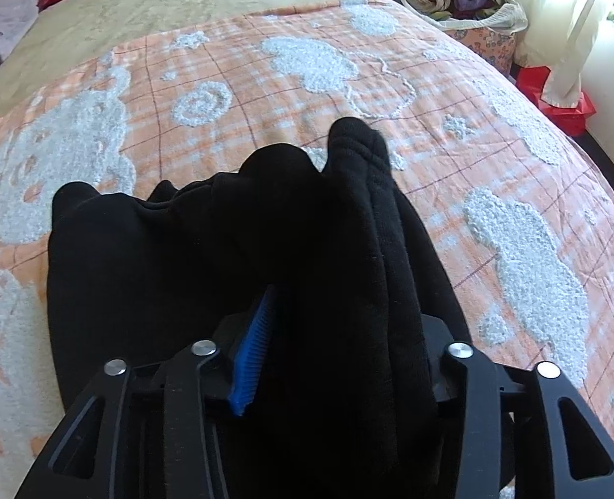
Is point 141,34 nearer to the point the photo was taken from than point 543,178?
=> Nope
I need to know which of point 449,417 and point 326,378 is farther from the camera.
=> Point 326,378
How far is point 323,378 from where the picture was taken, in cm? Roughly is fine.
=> 9 cm
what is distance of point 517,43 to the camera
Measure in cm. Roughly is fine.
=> 90 cm
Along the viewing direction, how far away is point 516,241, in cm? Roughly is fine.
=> 20 cm
